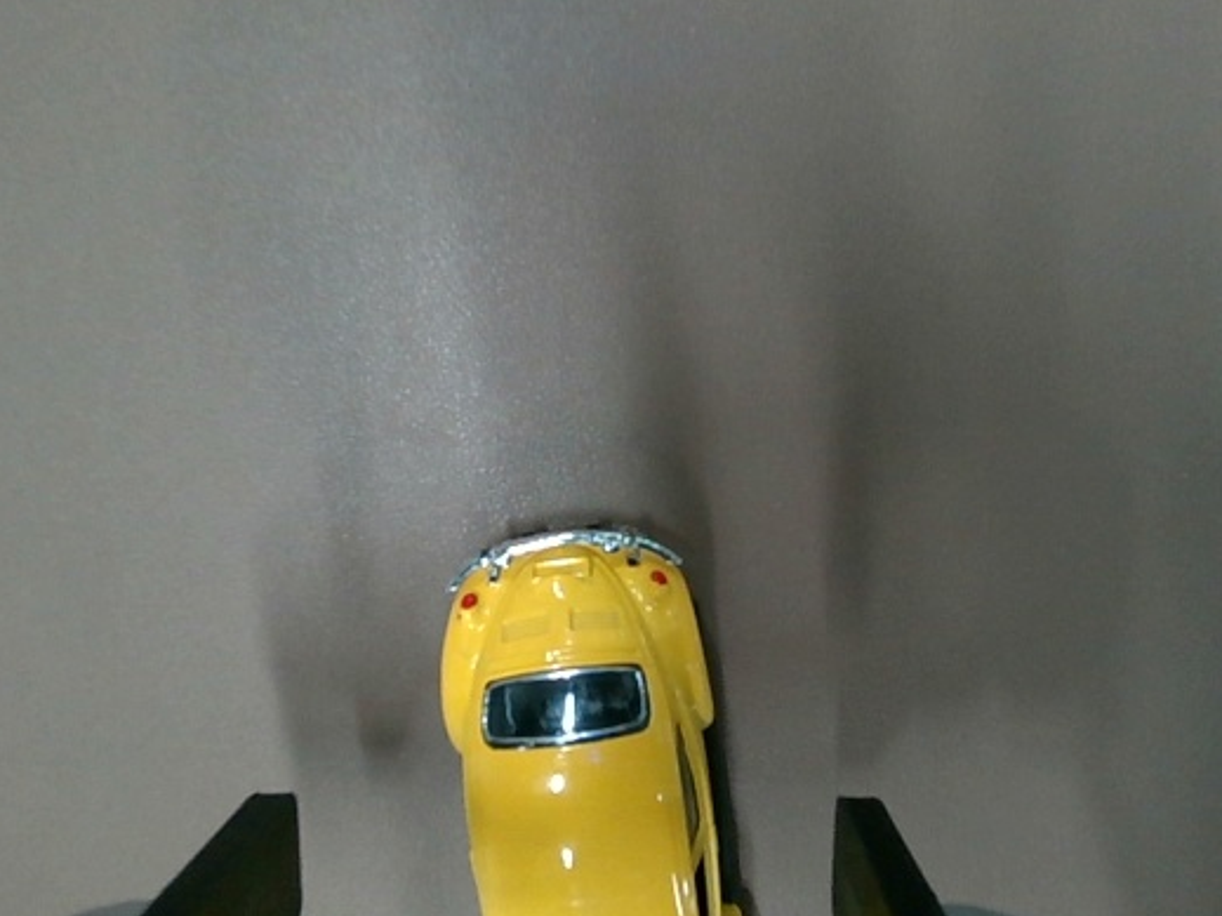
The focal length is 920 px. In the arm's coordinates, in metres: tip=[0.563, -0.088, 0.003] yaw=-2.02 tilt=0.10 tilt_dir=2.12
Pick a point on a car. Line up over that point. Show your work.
Car: at (585, 804)
Going straight down, the gripper lands at: (569, 819)
Error right in the image ~ 0.006 m
Error up in the image ~ 0.017 m
Image right, in the arm's axes = (cos(yaw), sin(yaw)) = (cos(-2.02), sin(-2.02)) = (-0.434, -0.901)
Image up, in the arm's axes = (-sin(yaw), cos(yaw)) = (0.901, -0.434)
Move = error right * image right + error up * image up = 0.006 * (-0.434, -0.901) + 0.017 * (0.901, -0.434) = (0.013, -0.013) m
New position = tip + move = (0.563, -0.088) + (0.013, -0.013) = (0.576, -0.101) m
Distance to move = sqrt(0.013**2 + (-0.013)**2) = 0.018 m
Lined up to begin with (within 0.02 m)? 0.018 < 0.02, so yes
